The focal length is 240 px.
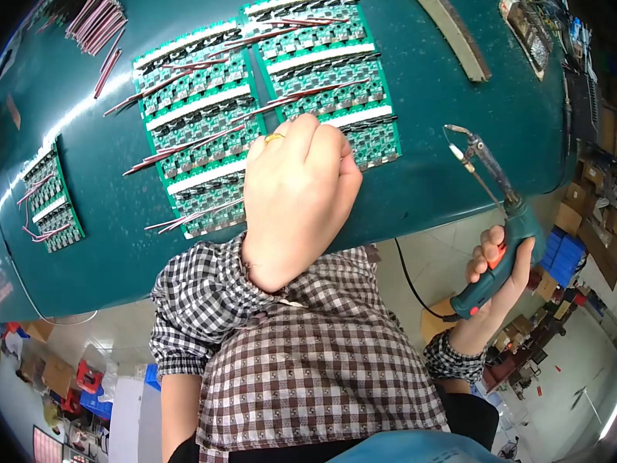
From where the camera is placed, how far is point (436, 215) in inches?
10.54

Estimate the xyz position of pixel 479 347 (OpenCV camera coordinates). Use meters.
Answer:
(0.258, 0.175, 0.255)

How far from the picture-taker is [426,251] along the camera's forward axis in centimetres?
127.7

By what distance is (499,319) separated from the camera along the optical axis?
0.702 feet

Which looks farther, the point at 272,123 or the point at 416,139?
the point at 416,139

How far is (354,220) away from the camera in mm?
249

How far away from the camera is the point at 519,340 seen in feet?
7.345

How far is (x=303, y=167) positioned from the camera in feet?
0.486

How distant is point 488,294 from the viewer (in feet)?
0.663

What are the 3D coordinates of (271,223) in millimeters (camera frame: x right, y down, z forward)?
(-26, -5, 166)

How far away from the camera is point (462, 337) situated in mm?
263

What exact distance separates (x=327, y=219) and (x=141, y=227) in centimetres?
19.2

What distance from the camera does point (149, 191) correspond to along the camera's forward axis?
0.620ft

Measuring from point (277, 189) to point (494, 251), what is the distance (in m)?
0.222

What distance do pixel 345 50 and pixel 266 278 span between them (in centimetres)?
20.3

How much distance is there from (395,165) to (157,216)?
249 millimetres

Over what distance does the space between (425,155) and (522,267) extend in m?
0.164

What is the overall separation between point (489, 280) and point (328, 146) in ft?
0.718

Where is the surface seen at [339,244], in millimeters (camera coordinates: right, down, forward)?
(34, 15, 262)

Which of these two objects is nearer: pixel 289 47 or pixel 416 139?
pixel 289 47
